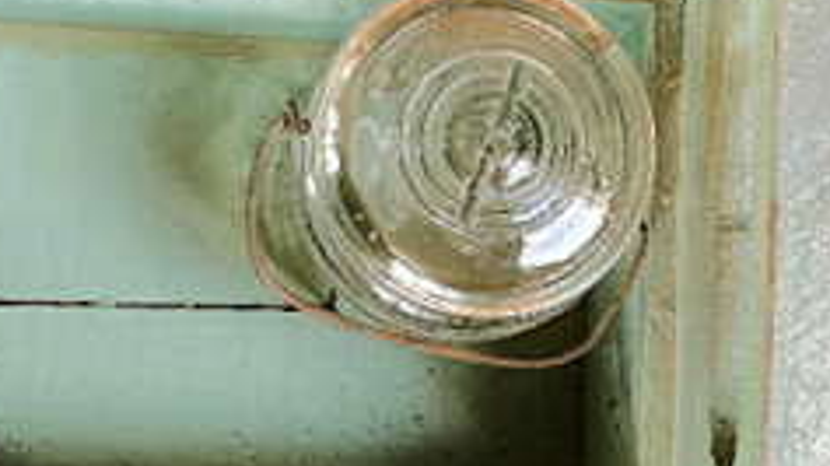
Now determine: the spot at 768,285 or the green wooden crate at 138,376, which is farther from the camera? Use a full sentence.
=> In terms of distance to the camera, between the spot at 768,285 and the green wooden crate at 138,376 the larger belongs to the green wooden crate at 138,376.
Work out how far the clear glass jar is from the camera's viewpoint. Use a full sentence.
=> Relative to the camera, the clear glass jar sits at a depth of 0.408 m.
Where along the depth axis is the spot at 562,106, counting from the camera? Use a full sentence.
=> The image puts the spot at 562,106 at a depth of 0.407 m.
